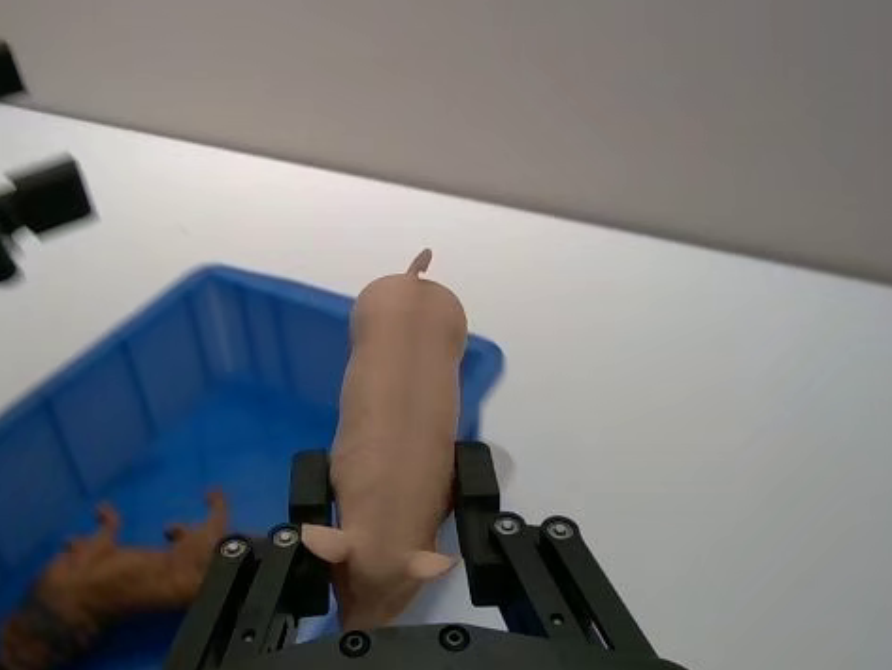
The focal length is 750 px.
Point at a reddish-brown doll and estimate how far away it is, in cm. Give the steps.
Location: (112, 587)
Endpoints: (8, 619), (227, 518)
Span in the image = sqrt((227 - 8)^2 + (619 - 518)^2) = 241 px
Actual span ≈ 9.3 cm
Distance = focal length * actual span / span in the image = 750 * 9.3 / 241 = 28.9 cm
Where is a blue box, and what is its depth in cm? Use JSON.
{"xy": [14, 450], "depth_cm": 31.2}
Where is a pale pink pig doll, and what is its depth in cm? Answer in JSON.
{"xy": [396, 414], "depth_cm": 15.8}
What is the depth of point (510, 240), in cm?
53.3
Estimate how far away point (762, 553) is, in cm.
31.8
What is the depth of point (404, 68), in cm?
57.0
